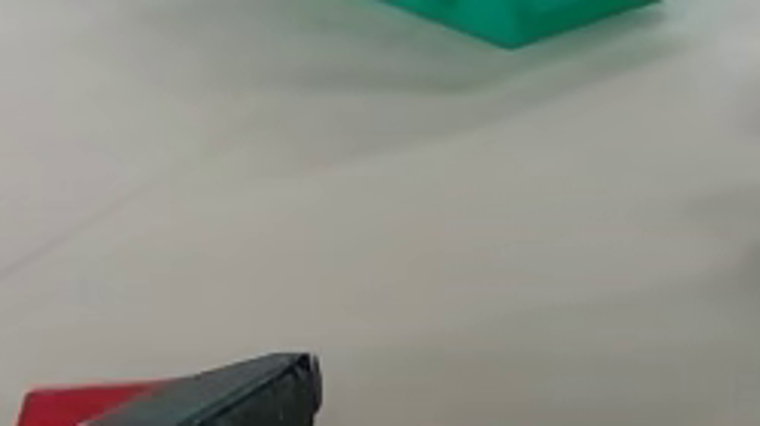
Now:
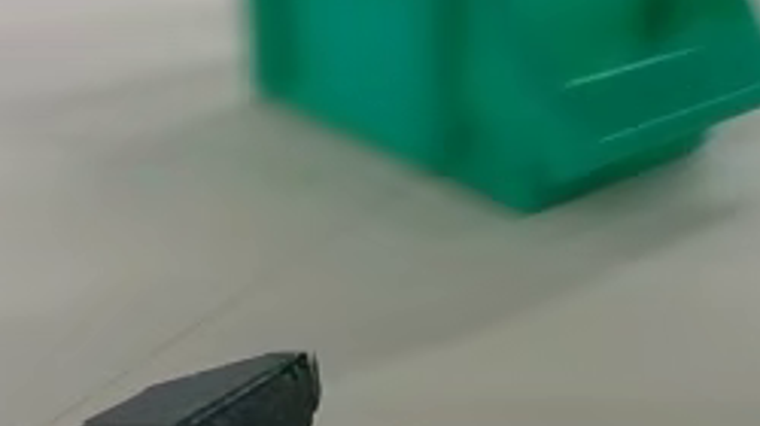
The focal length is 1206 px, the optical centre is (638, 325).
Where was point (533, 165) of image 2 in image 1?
[517, 6]
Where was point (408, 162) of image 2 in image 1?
[409, 11]
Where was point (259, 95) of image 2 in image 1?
out of view
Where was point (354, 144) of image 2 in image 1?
out of view
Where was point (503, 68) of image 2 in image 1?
out of view
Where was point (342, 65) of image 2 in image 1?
out of view
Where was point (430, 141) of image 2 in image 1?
out of view
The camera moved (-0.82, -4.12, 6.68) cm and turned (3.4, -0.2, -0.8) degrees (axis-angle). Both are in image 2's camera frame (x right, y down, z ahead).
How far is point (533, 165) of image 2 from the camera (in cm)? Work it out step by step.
In image 1: (517, 6)
Lens distortion: small
With the camera's turn undone = (517, 6) rotated by (-3.4, 0.2, 0.8) degrees = (527, 80)
Parallax in y = 80 − 165 = -85 px
Pixels from centre = 80 − 325 = -245 px
Depth = (focal length × move down − pixels from centre × move ahead) ÷ parallax = (1206 × (-4.12) − (-245) × 6.68) ÷ (-85) = (-4968.72 − (-1636.6)) ÷ (-85) = -3332.12 ÷ (-85) = 39.2 cm
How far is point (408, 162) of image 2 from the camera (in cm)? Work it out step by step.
In image 1: (409, 11)
Lens distortion: small
With the camera's turn undone = (409, 11) rotated by (-3.4, 0.2, 0.8) degrees = (420, 83)
Parallax in y = 83 − 162 = -79 px
Pixels from centre = 83 − 325 = -242 px
Depth = (focal length × move down − pixels from centre × move ahead) ÷ parallax = (1206 × (-4.12) − (-242) × 6.68) ÷ (-79) = (-4968.72 − (-1616.56)) ÷ (-79) = -3352.16 ÷ (-79) = 42.4 cm
